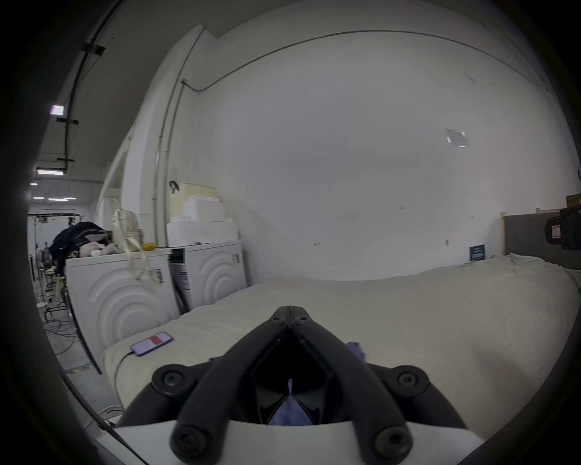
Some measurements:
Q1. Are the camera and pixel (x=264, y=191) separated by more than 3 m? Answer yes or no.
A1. No.

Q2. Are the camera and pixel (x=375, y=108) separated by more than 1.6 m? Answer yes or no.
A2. No.

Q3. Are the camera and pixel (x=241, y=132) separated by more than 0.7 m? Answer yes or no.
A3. Yes.

